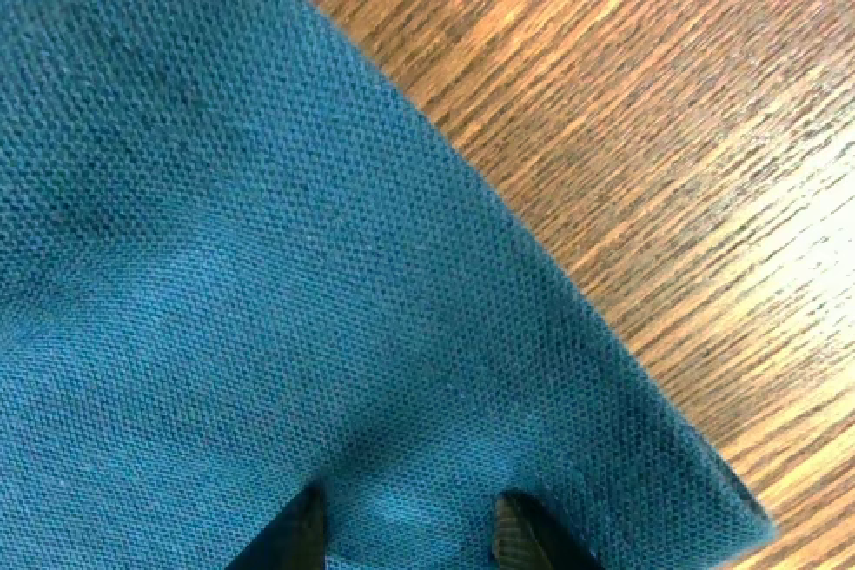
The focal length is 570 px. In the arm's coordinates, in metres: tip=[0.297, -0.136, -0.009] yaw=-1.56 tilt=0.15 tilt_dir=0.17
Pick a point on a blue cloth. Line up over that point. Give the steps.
Blue cloth: pixel (225, 303)
Spot straight below the gripper: (424, 518)
Offset right in the picture ≈ -0.031 m
Offset up in the picture ≈ 0.036 m
Picture right, in the arm's axes = (cos(yaw), sin(yaw)) = (cos(-1.56), sin(-1.56)) = (0.011, -1.000)
Picture up, in the arm's axes = (-sin(yaw), cos(yaw)) = (1.000, 0.011)
Move = offset right · picture right + offset up · picture up = -0.031 · (0.011, -1.000) + 0.036 · (1.000, 0.011) = (0.036, 0.031) m
New position = tip + move = (0.297, -0.136) + (0.036, 0.031) = (0.333, -0.105) m
Length of the move = √(0.036² + 0.031²) = 0.048 m
Already lined up (within 0.02 m)? 0.048 ≥ 0.02, so no
